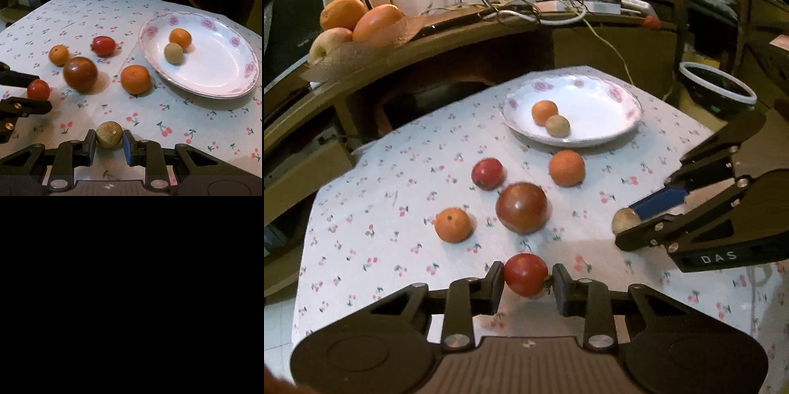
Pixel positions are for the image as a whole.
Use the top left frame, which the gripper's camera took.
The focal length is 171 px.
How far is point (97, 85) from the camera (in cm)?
21.3
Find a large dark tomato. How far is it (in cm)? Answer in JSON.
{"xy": [80, 73], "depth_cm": 18.9}
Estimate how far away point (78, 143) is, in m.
0.097
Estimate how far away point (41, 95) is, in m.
0.171
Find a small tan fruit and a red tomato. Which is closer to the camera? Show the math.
Small tan fruit: at (109, 133), depth ≈ 13.0 cm
Red tomato: at (103, 45), depth ≈ 22.9 cm
Comparison: 13.0 < 22.9
Answer: small tan fruit
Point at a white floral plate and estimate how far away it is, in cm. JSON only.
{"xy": [224, 73], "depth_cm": 19.5}
